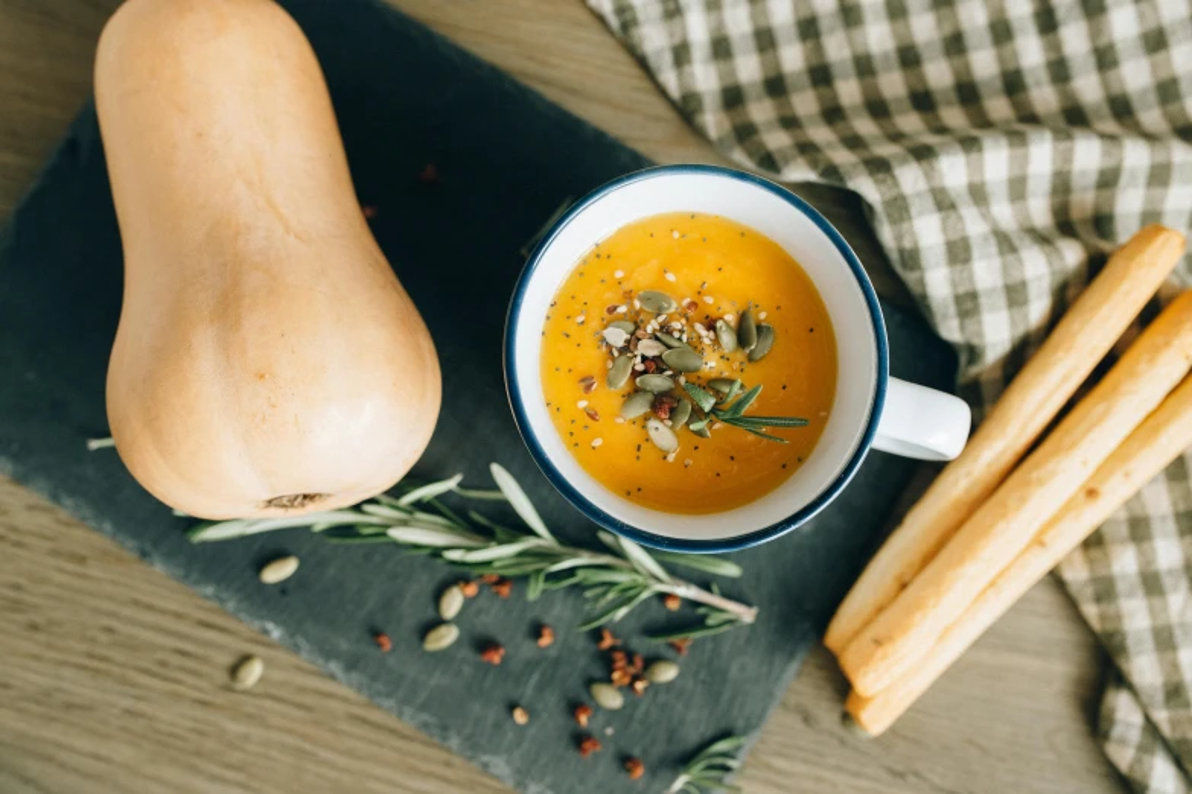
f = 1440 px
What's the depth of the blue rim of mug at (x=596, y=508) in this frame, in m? 0.339 meters
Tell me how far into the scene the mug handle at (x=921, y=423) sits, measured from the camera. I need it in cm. 34.0 centimeters
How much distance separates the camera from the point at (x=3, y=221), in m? 0.397 meters
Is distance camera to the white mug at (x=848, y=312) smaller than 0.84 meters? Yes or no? Yes
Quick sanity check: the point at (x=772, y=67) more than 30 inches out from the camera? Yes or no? No
